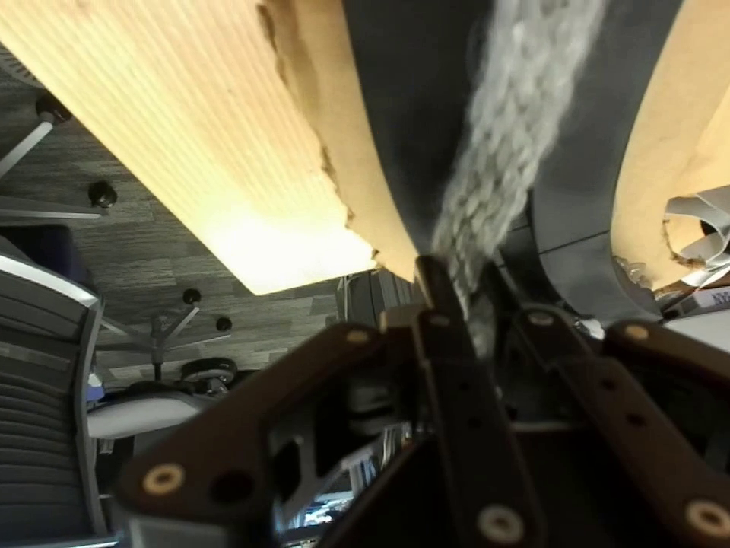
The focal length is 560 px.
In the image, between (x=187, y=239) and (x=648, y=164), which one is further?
(x=187, y=239)

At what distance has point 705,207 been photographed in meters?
0.553

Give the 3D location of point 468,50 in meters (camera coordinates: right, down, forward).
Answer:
(0.021, -0.045, 0.113)

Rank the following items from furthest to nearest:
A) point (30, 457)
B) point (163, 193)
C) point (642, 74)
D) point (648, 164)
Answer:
1. point (30, 457)
2. point (163, 193)
3. point (648, 164)
4. point (642, 74)

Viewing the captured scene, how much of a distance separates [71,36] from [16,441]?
3.960 ft

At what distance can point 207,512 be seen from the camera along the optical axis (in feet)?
0.266

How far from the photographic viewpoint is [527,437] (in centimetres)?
9.3

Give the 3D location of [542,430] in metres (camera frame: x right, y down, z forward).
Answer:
(0.030, 0.027, 0.094)

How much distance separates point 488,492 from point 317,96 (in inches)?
4.11

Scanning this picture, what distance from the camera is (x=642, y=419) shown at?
0.087 m

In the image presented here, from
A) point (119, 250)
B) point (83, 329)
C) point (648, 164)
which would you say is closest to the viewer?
point (648, 164)

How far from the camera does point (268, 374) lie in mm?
106

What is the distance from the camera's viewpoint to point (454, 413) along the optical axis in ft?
0.290

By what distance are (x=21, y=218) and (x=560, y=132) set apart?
1.916m

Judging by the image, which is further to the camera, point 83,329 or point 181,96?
point 83,329

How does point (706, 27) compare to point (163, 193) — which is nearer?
point (706, 27)

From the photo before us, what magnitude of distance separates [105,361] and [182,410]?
75.8 centimetres

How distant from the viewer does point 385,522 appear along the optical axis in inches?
3.00

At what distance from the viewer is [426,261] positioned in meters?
0.162

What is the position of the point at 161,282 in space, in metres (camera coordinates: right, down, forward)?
(-0.859, 0.037, 2.359)

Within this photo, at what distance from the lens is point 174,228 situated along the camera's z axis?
78.44 inches

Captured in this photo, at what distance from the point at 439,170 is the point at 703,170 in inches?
10.24

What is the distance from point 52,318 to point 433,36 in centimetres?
145.1
